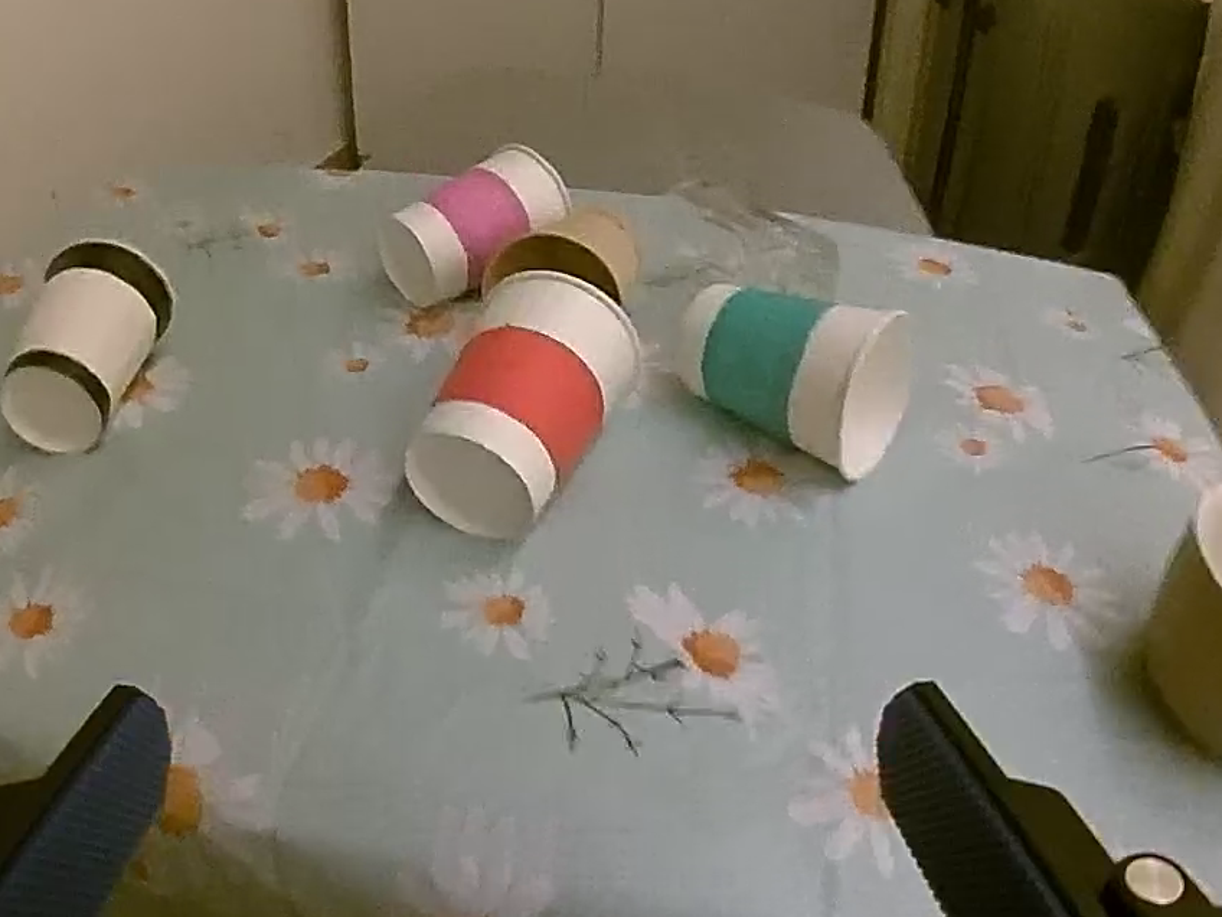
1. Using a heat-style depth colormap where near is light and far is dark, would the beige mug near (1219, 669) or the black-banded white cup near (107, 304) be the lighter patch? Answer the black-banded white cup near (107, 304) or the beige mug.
the beige mug
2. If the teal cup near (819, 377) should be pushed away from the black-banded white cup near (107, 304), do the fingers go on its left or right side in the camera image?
left
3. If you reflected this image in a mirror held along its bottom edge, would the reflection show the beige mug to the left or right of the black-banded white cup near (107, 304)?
right
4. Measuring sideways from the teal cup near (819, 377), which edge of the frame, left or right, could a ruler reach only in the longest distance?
left
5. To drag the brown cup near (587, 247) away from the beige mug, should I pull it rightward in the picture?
no
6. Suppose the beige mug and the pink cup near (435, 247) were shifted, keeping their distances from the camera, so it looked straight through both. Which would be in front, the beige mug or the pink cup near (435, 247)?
the beige mug
